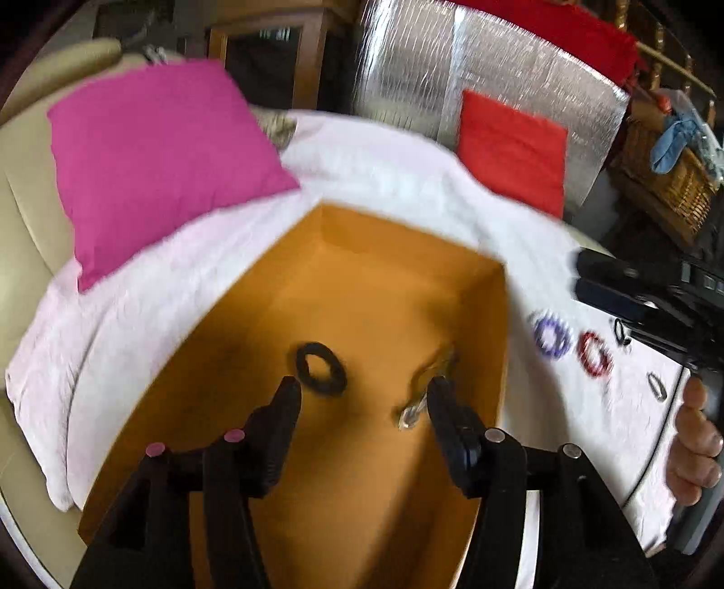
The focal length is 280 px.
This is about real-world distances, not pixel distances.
Point (x=309, y=258) and point (x=334, y=388) sit about 15.4 cm from each other.
Between point (x=369, y=428) and point (x=309, y=258), the greater distance from the camera belongs to point (x=309, y=258).
Point (x=250, y=209) appears at a camera distance of 37.6 cm.
Compared with point (x=334, y=388), point (x=209, y=95) is farther from the lens by 10.6 cm.
Ranking point (x=145, y=187) and point (x=336, y=529) by depth, the farther comes out as point (x=145, y=187).
The estimated distance from point (x=369, y=428) to point (x=336, y=529) is 7.8 cm.
